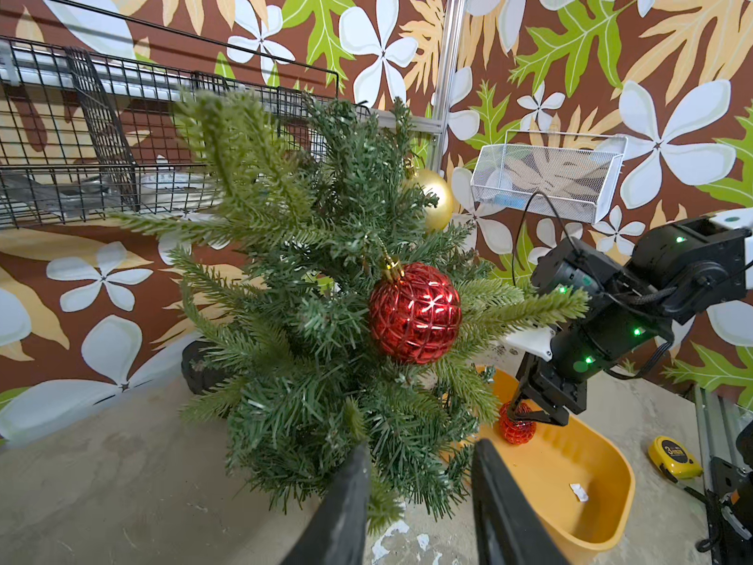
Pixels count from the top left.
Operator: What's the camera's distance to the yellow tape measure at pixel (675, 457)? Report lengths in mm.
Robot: 469mm.
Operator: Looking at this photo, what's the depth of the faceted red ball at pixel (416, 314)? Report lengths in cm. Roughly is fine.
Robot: Approximately 16cm.
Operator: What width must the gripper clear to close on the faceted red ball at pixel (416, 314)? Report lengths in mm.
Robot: About 50mm.
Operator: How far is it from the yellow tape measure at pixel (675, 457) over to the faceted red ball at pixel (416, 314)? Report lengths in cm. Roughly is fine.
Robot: 54cm or so.
